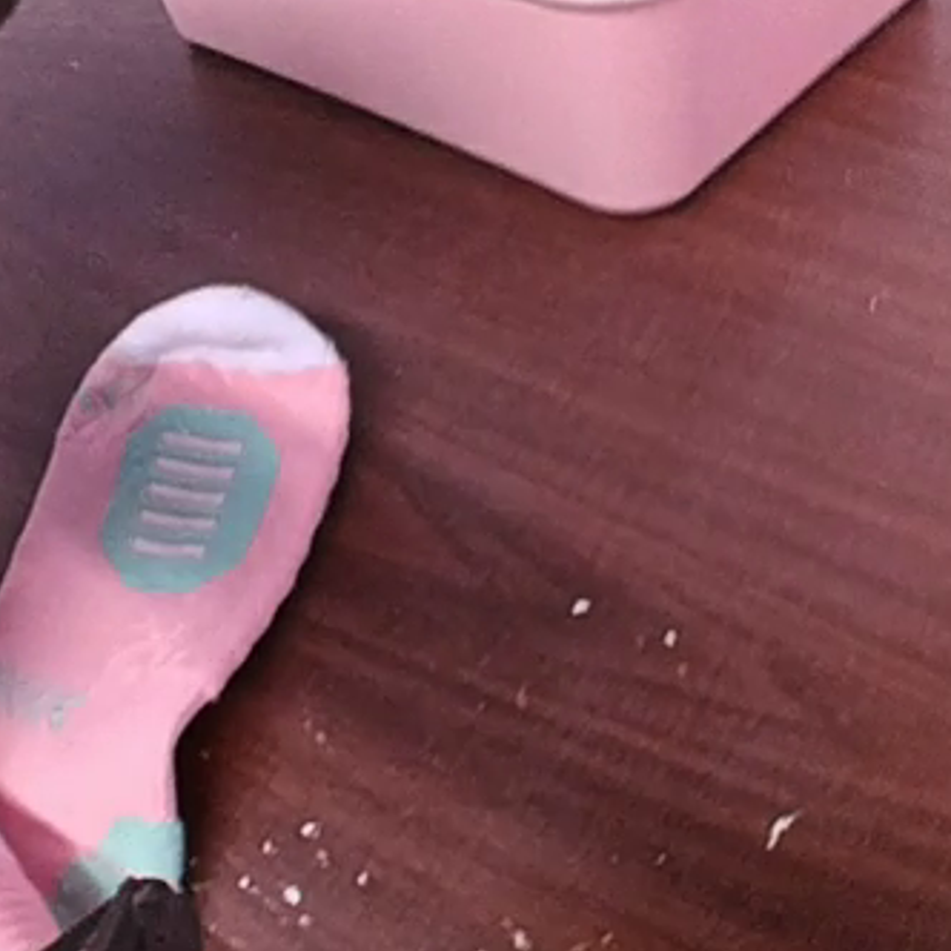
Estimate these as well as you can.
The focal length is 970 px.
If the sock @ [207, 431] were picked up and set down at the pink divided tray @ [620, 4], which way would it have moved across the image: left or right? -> Right
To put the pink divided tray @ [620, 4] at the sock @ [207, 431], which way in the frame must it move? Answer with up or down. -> Down
